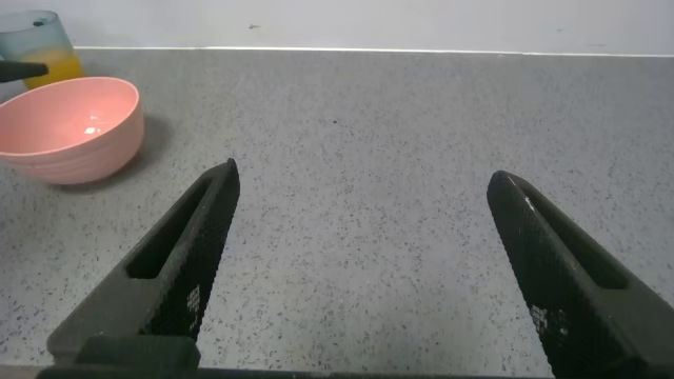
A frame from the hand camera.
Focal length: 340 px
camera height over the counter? The camera is at 257 millimeters.
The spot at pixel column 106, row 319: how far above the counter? It's 194 millimeters up.
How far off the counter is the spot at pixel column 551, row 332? Its height is 171 millimeters.
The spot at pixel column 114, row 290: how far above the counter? Its height is 192 millimeters.
